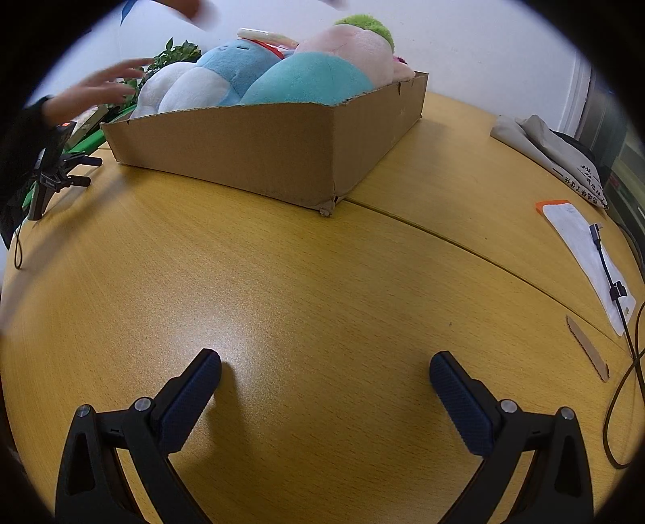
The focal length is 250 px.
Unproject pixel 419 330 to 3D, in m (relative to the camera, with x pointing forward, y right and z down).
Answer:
(0.123, 0.051, 0.028)

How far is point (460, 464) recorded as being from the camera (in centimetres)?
7.9

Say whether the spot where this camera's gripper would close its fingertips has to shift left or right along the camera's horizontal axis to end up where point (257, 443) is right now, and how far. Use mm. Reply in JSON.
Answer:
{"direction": "left", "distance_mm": 30}

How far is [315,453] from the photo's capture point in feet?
0.289

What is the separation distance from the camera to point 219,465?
0.082 metres

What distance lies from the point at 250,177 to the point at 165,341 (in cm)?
13.5

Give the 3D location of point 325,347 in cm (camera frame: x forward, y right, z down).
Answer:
(11.9, 0.1, 3.4)

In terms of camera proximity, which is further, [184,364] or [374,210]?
[374,210]

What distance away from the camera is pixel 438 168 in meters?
0.230

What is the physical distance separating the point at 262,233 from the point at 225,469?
145mm

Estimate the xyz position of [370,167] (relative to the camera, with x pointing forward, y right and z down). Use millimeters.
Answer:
(210, 44, -101)

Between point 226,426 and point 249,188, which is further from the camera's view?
point 249,188

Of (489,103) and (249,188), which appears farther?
(489,103)

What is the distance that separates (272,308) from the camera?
5.20 inches

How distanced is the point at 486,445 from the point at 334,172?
160mm

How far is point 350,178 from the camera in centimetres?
17.8

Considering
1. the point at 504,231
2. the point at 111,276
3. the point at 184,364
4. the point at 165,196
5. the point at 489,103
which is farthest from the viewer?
the point at 489,103

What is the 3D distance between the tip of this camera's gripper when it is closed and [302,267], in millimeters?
49

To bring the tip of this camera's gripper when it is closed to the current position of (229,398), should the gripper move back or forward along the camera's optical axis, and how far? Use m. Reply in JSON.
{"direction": "back", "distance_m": 0.027}

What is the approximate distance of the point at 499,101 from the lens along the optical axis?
49.6cm

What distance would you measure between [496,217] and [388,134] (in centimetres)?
13.3

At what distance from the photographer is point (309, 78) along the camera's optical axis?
0.451 feet

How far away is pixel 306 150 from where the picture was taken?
5.35 inches

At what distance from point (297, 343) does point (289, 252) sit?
0.198 ft

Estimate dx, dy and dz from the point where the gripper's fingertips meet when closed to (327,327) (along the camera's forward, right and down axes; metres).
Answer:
(-0.004, 0.002, -0.011)

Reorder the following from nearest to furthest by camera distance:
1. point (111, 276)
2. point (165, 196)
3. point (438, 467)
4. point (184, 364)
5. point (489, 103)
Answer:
point (438, 467)
point (184, 364)
point (111, 276)
point (165, 196)
point (489, 103)

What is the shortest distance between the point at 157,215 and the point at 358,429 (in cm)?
23.1
